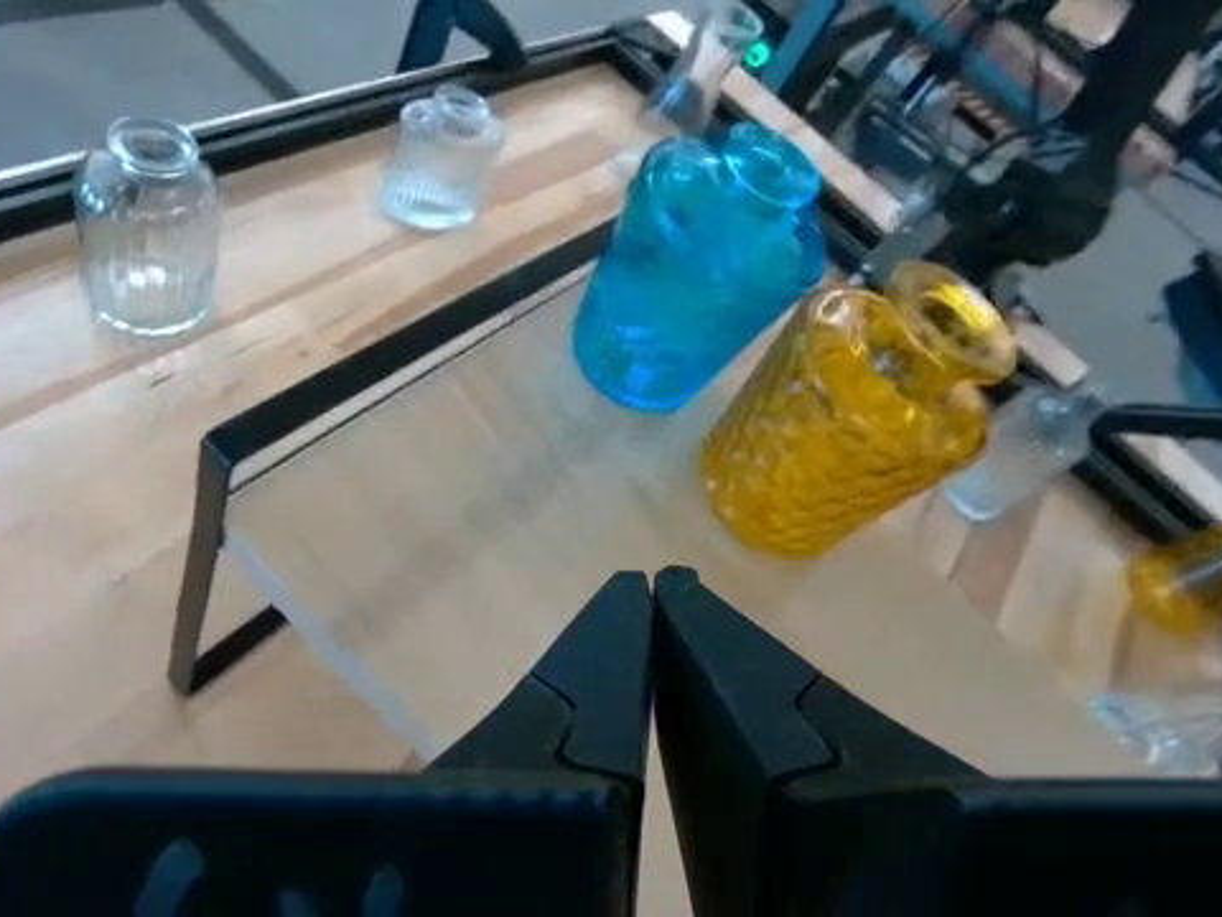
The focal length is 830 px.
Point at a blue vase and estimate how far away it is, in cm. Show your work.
Position in the image: (716, 253)
Edges: (650, 410), (768, 131)
Span in the image = sqrt((768 - 650)**2 + (410 - 131)**2) = 303 px
Physical span ~ 10.3 cm
Depth = focal length * physical span / span in the image = 830 * 10.3 / 303 = 28.2 cm
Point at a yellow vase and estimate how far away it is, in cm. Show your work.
Position in the image: (859, 419)
Edges: (707, 488), (996, 316)
Span in the image = sqrt((996 - 707)**2 + (488 - 316)**2) = 336 px
Physical span ~ 10.9 cm
Depth = focal length * physical span / span in the image = 830 * 10.9 / 336 = 26.9 cm
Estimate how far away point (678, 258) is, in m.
0.260
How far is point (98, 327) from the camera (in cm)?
40.3
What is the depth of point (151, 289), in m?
0.389
